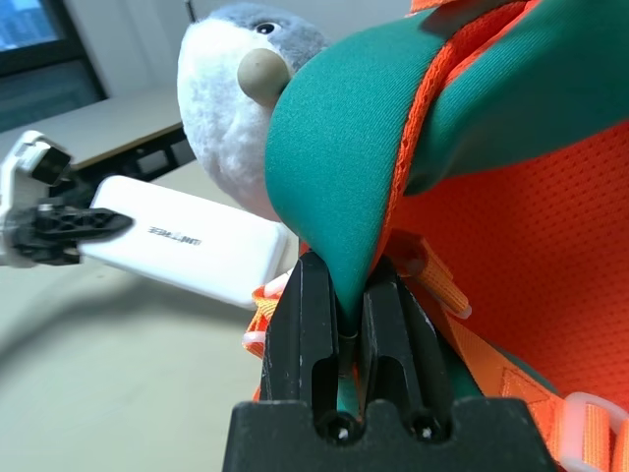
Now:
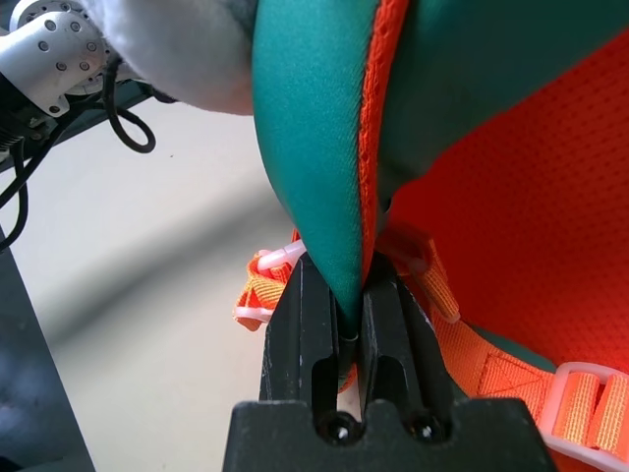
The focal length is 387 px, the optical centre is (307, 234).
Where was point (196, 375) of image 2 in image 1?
out of view
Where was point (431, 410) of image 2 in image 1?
on the gripper
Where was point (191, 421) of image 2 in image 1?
out of view
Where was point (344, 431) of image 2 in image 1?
on the gripper
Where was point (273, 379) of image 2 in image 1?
on the gripper
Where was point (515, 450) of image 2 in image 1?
on the gripper
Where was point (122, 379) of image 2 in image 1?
out of view
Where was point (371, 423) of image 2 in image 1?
on the gripper
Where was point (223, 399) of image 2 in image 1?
out of view
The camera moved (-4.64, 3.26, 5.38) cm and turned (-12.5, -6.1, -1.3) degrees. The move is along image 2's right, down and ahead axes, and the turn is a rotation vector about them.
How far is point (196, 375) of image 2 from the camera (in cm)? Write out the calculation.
In image 1: out of view, so can't triangulate
Estimated depth: about 25.6 cm
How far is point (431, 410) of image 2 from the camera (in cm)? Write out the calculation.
In image 1: it moves with the camera, so can't triangulate
Estimated depth: about 6.7 cm
